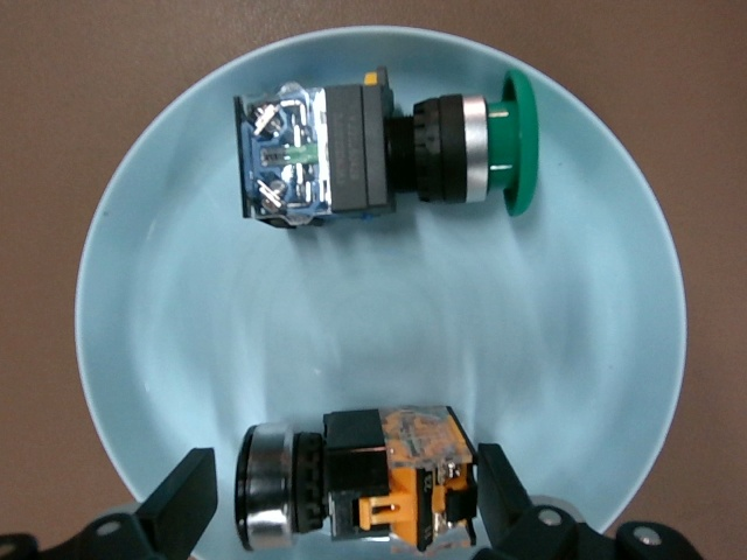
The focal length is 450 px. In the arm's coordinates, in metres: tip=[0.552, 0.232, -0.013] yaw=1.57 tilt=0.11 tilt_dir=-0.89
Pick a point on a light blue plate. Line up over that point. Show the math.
Light blue plate: pixel (175, 327)
Where the gripper would land: (348, 456)
Offset right in the picture ≈ -0.059 m
Offset up in the picture ≈ 0.049 m
Picture right, in the arm's axes = (cos(yaw), sin(yaw)) = (cos(1.57), sin(1.57)) = (0.001, 1.000)
Picture up, in the arm's axes = (-sin(yaw), cos(yaw)) = (-1.000, 0.001)
Move = offset right × picture right + offset up × picture up = -0.059 × (0.001, 1.000) + 0.049 × (-1.000, 0.001) = (-0.049, -0.059) m
Target = tip + move = (0.552, 0.232) + (-0.049, -0.059) = (0.503, 0.173) m
Distance to move = √((-0.049)² + (-0.059)²) = 0.077 m
Lined up already (within 0.02 m)? 0.077 ≥ 0.02, so no
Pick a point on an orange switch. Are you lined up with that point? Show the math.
Orange switch: pixel (385, 478)
Where the gripper would land: (348, 456)
Offset right in the picture ≈ 0.016 m
Offset up in the picture ≈ 0.014 m (as if seen from straight overhead; perspective puts the point's pixel below the landing spot)
Picture right, in the arm's axes = (cos(yaw), sin(yaw)) = (cos(1.57), sin(1.57)) = (0.001, 1.000)
Picture up, in the arm's axes = (-sin(yaw), cos(yaw)) = (-1.000, 0.001)
Move = offset right × picture right + offset up × picture up = 0.016 × (0.001, 1.000) + 0.014 × (-1.000, 0.001) = (-0.014, 0.016) m
Target = tip + move = (0.552, 0.232) + (-0.014, 0.016) = (0.538, 0.248) m
Distance to move = √((-0.014)² + 0.016²) = 0.021 m
Lined up (within 0.02 m)? 0.021 ≥ 0.02, so no
